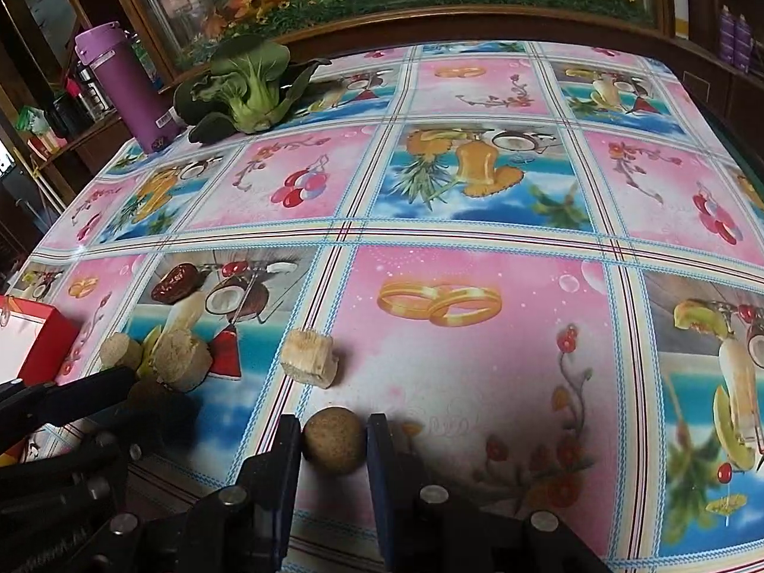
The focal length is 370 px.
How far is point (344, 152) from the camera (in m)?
0.237
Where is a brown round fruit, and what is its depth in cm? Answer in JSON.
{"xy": [333, 439], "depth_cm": 11.2}
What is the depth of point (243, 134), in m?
0.323
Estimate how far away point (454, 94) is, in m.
0.258
